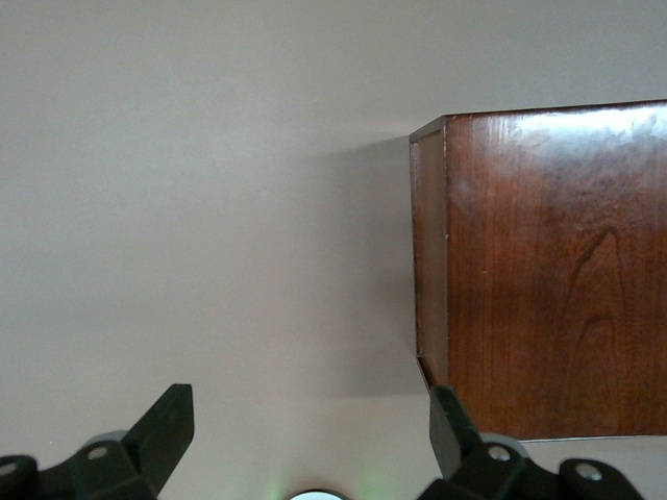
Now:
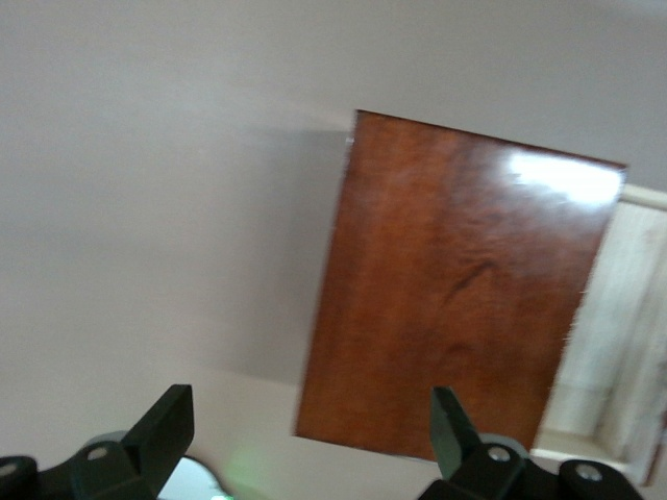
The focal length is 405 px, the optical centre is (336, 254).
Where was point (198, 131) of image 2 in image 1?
[256, 175]
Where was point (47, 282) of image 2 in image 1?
[146, 357]
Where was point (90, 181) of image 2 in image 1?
[163, 251]
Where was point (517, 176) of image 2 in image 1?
[619, 137]
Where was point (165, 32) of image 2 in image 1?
[201, 90]
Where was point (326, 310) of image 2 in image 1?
[457, 317]
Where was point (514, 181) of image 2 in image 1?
[617, 143]
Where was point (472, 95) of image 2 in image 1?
[515, 67]
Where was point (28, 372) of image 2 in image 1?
hidden
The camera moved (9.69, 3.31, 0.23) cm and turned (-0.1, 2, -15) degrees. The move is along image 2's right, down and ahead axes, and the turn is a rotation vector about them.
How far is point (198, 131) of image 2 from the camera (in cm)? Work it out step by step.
In image 1: (256, 175)
Lens distortion: small
With the camera's turn undone = (256, 175) rotated by (0.1, -2, 15) degrees = (265, 154)
Disparity in x = 265 - 198 = 67 px
Pixels from centre = 265 - 336 = -71 px
Depth = (focal length * move right - pixels from centre * move ahead) / disparity = (405 * 9.69 - (-71) * 0.23) / 67 = (3924.45 - (-16.33)) / 67 = 3940.78 / 67 = 58.8 cm
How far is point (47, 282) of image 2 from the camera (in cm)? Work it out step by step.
In image 1: (146, 357)
Lens distortion: small
With the camera's turn undone = (146, 357) rotated by (0.1, -2, 15) degrees = (108, 303)
Disparity in x = 108 - 47 = 61 px
Pixels from centre = 108 - 336 = -228 px
Depth = (focal length * move right - pixels from centre * move ahead) / disparity = (405 * 9.69 - (-228) * 0.23) / 61 = (3924.45 - (-52.44)) / 61 = 3976.89 / 61 = 65.2 cm
